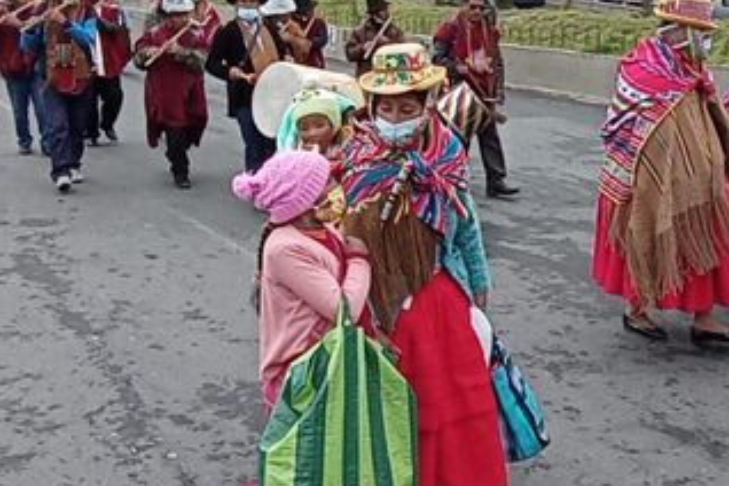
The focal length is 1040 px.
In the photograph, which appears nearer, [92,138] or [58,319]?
[58,319]

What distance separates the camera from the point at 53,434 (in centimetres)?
456

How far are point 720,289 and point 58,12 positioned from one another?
6.36 meters

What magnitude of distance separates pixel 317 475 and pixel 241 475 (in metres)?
1.30

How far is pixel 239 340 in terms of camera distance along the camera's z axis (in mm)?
5644

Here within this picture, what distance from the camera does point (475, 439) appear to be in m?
3.39

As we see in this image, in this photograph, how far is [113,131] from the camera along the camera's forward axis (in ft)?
39.8

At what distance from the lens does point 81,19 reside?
940 centimetres

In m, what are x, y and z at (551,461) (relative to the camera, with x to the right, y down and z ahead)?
(0.76, 0.88, 4.29)

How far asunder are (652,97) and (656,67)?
0.52 ft

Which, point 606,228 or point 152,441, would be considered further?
point 606,228

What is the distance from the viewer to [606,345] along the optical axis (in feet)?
18.3

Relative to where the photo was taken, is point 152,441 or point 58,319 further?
point 58,319

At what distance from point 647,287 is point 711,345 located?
1.70ft

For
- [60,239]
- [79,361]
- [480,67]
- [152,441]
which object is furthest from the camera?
[480,67]

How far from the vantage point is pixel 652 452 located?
434cm

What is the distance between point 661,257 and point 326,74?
1909 millimetres

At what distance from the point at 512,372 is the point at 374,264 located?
2.17 feet

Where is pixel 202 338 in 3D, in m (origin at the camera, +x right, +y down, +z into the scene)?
(-0.87, 0.51, 5.68)

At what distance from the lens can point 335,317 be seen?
310 cm

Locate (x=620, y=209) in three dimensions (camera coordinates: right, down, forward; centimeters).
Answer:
(132, -17, 538)

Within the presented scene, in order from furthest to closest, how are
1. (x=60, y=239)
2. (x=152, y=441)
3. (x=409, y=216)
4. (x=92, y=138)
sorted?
(x=92, y=138), (x=60, y=239), (x=152, y=441), (x=409, y=216)
